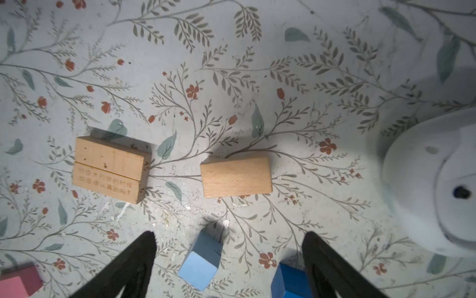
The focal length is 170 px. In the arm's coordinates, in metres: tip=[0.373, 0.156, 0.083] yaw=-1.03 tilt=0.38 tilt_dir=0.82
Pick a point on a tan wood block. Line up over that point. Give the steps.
Tan wood block: at (235, 177)
Spot straight below the gripper: (236, 189)
Offset right in the image: about 0.002 m
Offset up in the image: about 0.020 m
Image right, in the arm's axes = (cos(yaw), sin(yaw)) = (cos(-1.03), sin(-1.03)) = (0.515, -0.857)
Image up, in the arm's axes = (-sin(yaw), cos(yaw)) = (0.857, 0.515)
Move = offset right * image right + offset up * image up = 0.002 * (0.515, -0.857) + 0.020 * (0.857, 0.515) = (0.018, 0.009) m
Goal = tip + move = (0.373, 0.156) + (0.018, 0.009) = (0.391, 0.165) m
Length of the move = sqrt(0.018^2 + 0.009^2) = 0.02012 m
Lined up already (within 0.02 m)? 0.02012 >= 0.02, so no
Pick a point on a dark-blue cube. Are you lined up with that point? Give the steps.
Dark-blue cube: at (290, 284)
Spot straight below the gripper: (236, 189)
Offset right in the image: about 0.052 m
Offset up in the image: about -0.077 m
Image right, in the arm's axes = (cos(yaw), sin(yaw)) = (cos(-1.03), sin(-1.03)) = (0.515, -0.857)
Image up, in the arm's axes = (-sin(yaw), cos(yaw)) = (0.857, 0.515)
Move = offset right * image right + offset up * image up = 0.052 * (0.515, -0.857) + (-0.077) * (0.857, 0.515) = (-0.039, -0.084) m
Goal = tip + move = (0.373, 0.156) + (-0.039, -0.084) = (0.334, 0.072) m
Length of the move = sqrt((-0.039)^2 + (-0.084)^2) = 0.093 m
Lined up (within 0.02 m)? 0.093 >= 0.02, so no
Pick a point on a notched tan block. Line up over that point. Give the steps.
Notched tan block: at (126, 162)
Spot straight below the gripper: (236, 189)
Offset right in the image: about -0.108 m
Offset up in the image: about 0.028 m
Image right, in the arm's axes = (cos(yaw), sin(yaw)) = (cos(-1.03), sin(-1.03)) = (0.515, -0.857)
Image up, in the arm's axes = (-sin(yaw), cos(yaw)) = (0.857, 0.515)
Move = offset right * image right + offset up * image up = -0.108 * (0.515, -0.857) + 0.028 * (0.857, 0.515) = (-0.032, 0.107) m
Goal = tip + move = (0.373, 0.156) + (-0.032, 0.107) = (0.341, 0.263) m
Length of the move = sqrt((-0.032)^2 + 0.107^2) = 0.112 m
Lined up already (within 0.02 m)? 0.112 >= 0.02, so no
